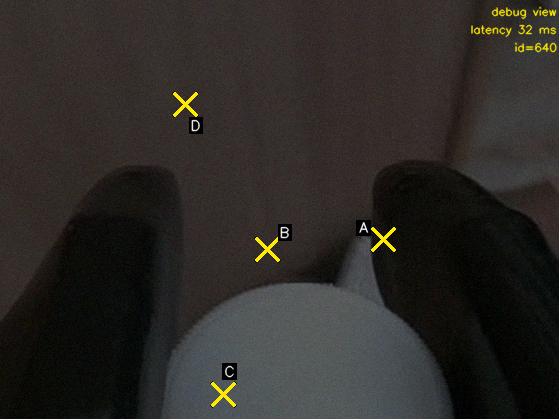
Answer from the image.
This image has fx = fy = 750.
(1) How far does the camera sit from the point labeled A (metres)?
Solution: 0.101
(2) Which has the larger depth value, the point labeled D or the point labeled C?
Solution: point labeled D
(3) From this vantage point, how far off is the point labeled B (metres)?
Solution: 0.527
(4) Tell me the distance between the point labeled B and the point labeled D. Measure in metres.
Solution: 0.198
